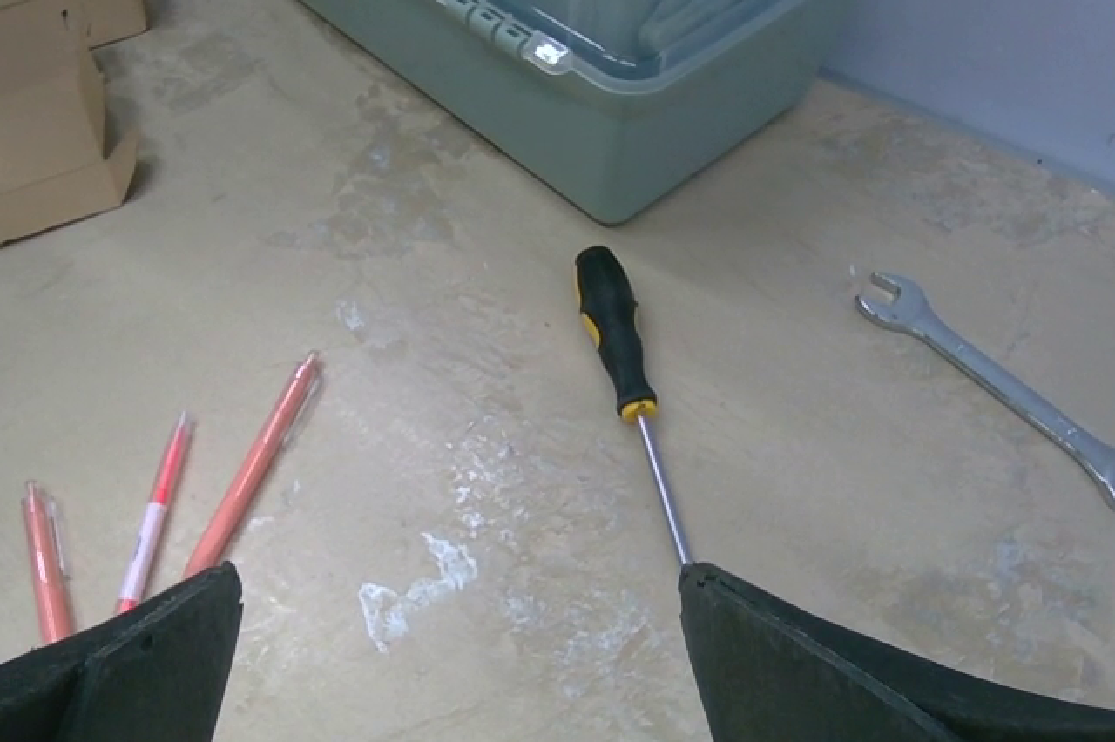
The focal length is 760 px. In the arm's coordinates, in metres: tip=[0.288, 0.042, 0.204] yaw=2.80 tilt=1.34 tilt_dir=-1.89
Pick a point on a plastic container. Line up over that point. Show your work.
Plastic container: pixel (612, 87)
Where the gripper would land: (496, 722)
Gap right in the image ≈ 0.062 m
Gap up in the image ≈ 0.259 m
Image right, in the arm's axes = (cos(yaw), sin(yaw)) = (cos(2.80), sin(2.80)) = (-0.942, 0.335)
Image up, in the arm's axes = (-sin(yaw), cos(yaw)) = (-0.335, -0.942)
Move = gap right * image right + gap up * image up = 0.062 * (-0.942, 0.335) + 0.259 * (-0.335, -0.942) = (-0.145, -0.223) m
New position = tip + move = (0.288, 0.042) + (-0.145, -0.223) = (0.143, -0.181) m
Length of the move = sqrt((-0.145)^2 + (-0.223)^2) = 0.266 m
Lined up to begin with (within 0.02 m)? 0.266 >= 0.02, so no
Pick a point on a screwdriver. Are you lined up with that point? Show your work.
Screwdriver: pixel (601, 284)
Where the gripper would land: (496, 722)
Gap right in the image ≈ 0.060 m
Gap up in the image ≈ 0.211 m
Image right, in the arm's axes = (cos(yaw), sin(yaw)) = (cos(2.80), sin(2.80)) = (-0.942, 0.335)
Image up, in the arm's axes = (-sin(yaw), cos(yaw)) = (-0.335, -0.942)
Move = gap right * image right + gap up * image up = 0.060 * (-0.942, 0.335) + 0.211 * (-0.335, -0.942) = (-0.127, -0.179) m
New position = tip + move = (0.288, 0.042) + (-0.127, -0.179) = (0.161, -0.137) m
Length of the move = sqrt((-0.127)^2 + (-0.179)^2) = 0.219 m
Lined up (within 0.02 m)? 0.219 >= 0.02, so no
